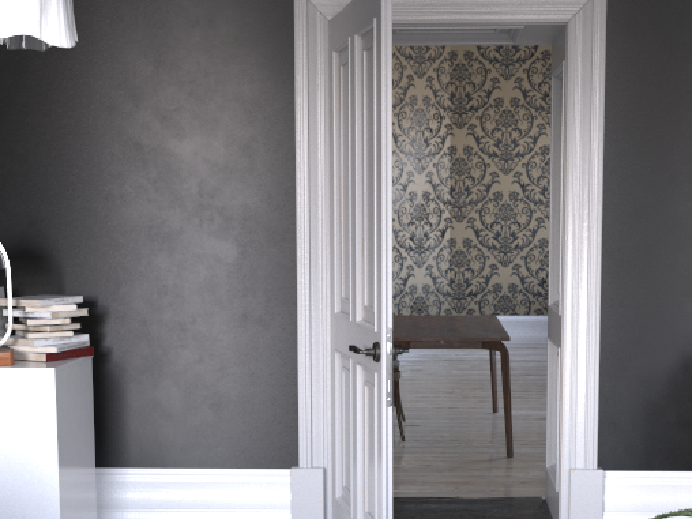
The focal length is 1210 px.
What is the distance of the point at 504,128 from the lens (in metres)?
14.5

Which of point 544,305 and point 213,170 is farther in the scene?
point 544,305

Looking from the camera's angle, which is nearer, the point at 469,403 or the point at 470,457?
the point at 470,457

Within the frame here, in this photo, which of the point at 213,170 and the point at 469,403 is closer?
the point at 213,170

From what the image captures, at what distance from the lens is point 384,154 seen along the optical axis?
4520 mm

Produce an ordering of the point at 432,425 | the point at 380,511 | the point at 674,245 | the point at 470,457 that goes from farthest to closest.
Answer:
the point at 432,425, the point at 470,457, the point at 674,245, the point at 380,511

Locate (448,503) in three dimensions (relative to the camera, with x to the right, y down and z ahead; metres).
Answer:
(0.53, 1.26, 6.16)

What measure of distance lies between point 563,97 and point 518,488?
226 cm

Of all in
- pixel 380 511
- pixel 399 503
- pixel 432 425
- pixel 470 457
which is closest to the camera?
pixel 380 511

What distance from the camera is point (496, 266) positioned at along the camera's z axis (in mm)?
14543

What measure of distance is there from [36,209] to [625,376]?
2834 millimetres

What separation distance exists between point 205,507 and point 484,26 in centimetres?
258

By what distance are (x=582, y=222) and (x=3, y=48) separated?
9.03 ft

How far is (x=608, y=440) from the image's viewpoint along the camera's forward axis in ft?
18.1

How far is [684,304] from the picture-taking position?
548 centimetres

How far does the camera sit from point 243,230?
5.61 metres

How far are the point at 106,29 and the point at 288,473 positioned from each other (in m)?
2.19

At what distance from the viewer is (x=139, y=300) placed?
566 centimetres

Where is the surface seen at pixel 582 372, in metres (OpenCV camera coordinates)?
(1.09, 0.52, 5.52)

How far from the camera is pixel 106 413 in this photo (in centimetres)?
569

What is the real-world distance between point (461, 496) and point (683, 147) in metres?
2.22

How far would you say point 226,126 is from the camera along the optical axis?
560 centimetres

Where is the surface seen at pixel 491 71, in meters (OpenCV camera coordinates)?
(1.72, -2.21, 14.47)
